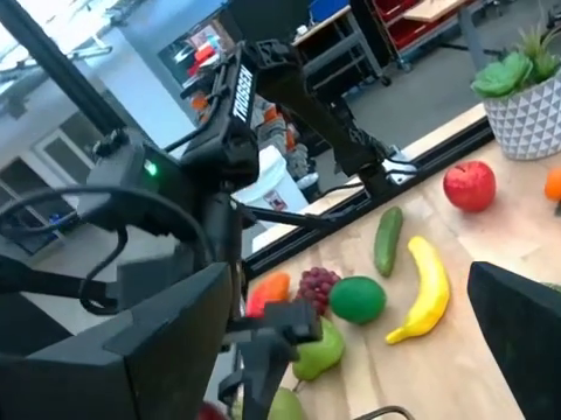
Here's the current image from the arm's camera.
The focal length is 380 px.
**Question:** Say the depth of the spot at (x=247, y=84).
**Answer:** 464 millimeters

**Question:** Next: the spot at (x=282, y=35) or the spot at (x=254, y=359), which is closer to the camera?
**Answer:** the spot at (x=254, y=359)

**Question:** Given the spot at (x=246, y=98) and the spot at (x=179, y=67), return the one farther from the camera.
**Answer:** the spot at (x=179, y=67)

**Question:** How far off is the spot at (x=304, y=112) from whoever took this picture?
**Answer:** 621 millimeters

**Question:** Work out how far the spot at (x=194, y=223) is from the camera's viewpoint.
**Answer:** 298 millimeters

